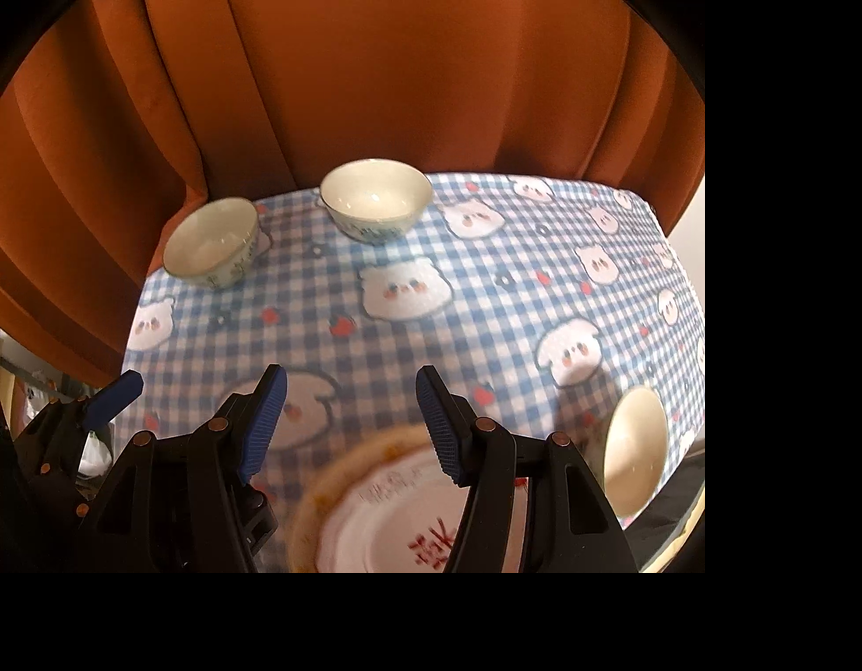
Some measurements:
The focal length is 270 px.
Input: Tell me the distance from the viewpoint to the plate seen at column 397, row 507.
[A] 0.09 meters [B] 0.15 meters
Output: B
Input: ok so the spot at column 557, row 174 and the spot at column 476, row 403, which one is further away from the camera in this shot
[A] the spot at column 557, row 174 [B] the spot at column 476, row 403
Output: A
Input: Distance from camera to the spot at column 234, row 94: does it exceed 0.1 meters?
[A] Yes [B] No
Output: A
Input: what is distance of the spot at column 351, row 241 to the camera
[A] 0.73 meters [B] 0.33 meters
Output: B
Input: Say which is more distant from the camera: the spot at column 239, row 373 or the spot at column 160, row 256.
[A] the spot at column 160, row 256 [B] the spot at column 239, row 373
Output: A
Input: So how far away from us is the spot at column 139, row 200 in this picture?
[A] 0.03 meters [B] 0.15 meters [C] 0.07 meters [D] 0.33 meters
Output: D
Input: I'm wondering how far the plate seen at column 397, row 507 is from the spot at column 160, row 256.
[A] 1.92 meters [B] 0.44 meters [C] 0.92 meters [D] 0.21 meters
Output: B
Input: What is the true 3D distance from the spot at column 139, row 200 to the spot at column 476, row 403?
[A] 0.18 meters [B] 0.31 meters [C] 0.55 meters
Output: C
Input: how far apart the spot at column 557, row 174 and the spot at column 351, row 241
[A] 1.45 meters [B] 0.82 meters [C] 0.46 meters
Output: C
